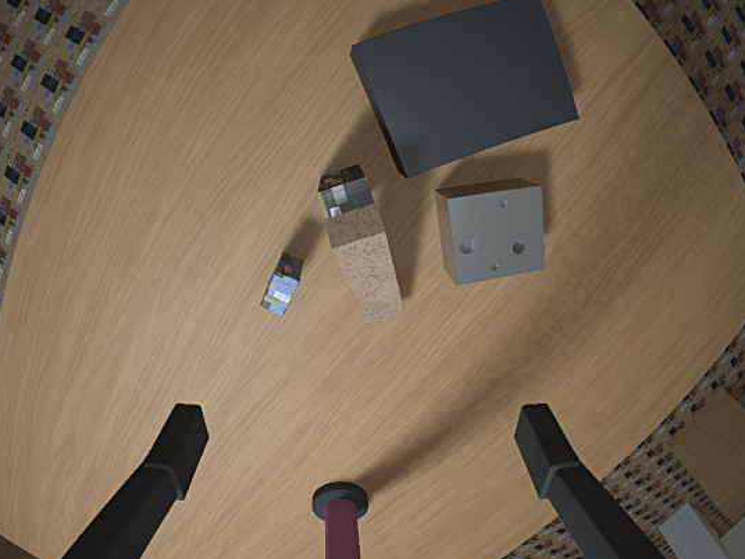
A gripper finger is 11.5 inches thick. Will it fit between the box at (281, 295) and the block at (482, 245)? no
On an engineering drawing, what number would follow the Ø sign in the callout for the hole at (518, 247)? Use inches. 0.6
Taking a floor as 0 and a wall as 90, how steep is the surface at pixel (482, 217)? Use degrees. 0
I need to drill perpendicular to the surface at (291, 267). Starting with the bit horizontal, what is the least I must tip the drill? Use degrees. 0
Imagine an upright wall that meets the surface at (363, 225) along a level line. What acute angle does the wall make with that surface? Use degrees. 43
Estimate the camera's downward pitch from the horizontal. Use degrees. 68
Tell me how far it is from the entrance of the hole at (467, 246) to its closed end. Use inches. 0.3
